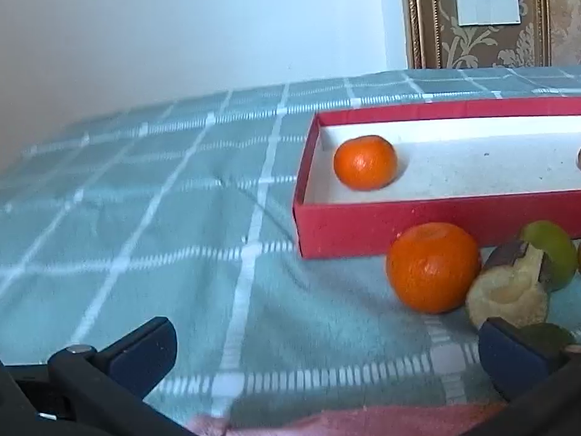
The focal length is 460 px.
Prompt: Of the statements the cut brown fruit at (510, 290) is nearer or the small orange at (364, 162) is nearer, regarding closeness to the lens, which one holds?
[A] the cut brown fruit is nearer
[B] the small orange is nearer
Response: [A]

Prompt: Relative to the cut brown fruit at (510, 290), does the small orange at (364, 162) belong to the background or the foreground of the shot?
[A] the background
[B] the foreground
Response: [A]

Prompt: Would moving the gripper leftward in the image take it from the small orange at (364, 162) toward the cut brown fruit at (510, 290)?
[A] no
[B] yes
Response: [A]

Prompt: Splitting the image down the middle and listing items per half, on which half's list, left or right, does the red box at (513, 212) appear?
[A] right
[B] left
Response: [A]

Prompt: If a laser dot intended for the small orange at (364, 162) fell on the cut brown fruit at (510, 290), would the dot be off to the left or right of where it should be?
[A] right
[B] left
Response: [A]

